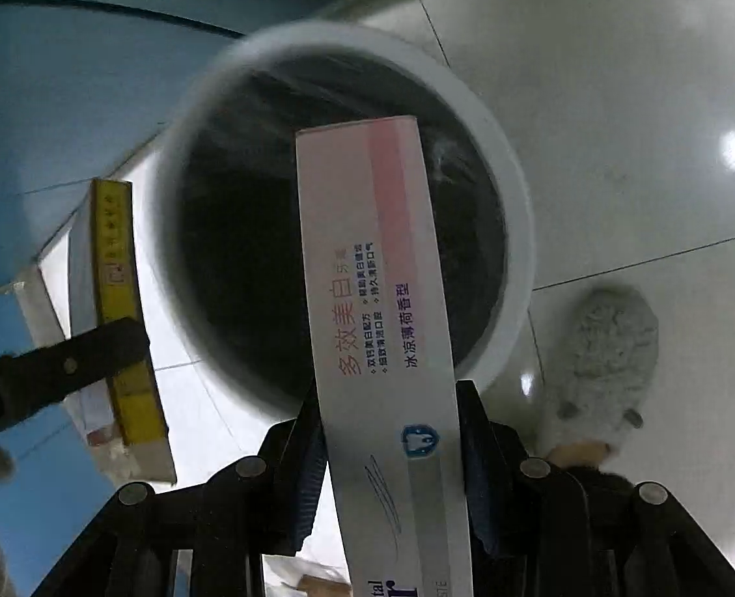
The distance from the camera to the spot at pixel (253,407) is 0.255 metres.
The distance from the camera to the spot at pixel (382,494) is 0.106 metres.
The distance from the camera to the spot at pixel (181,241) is 0.255 metres.
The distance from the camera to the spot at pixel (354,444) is 0.108 metres.
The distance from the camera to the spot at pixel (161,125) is 0.465 metres.
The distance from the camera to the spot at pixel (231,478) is 0.076 metres.
